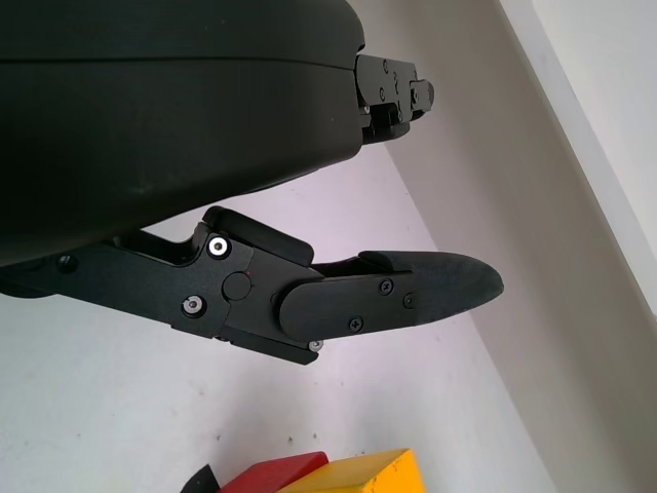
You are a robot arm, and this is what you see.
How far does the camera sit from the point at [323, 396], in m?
I'd estimate 0.284 m.
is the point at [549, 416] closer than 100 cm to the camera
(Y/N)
Y
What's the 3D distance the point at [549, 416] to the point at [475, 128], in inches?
That's roughly 18.0 in.
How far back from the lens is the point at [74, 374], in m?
0.167 m from the camera.
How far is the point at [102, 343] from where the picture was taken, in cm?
The point at [102, 343] sits about 18.0 cm away.
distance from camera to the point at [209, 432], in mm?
The point at [209, 432] sits about 206 mm away.
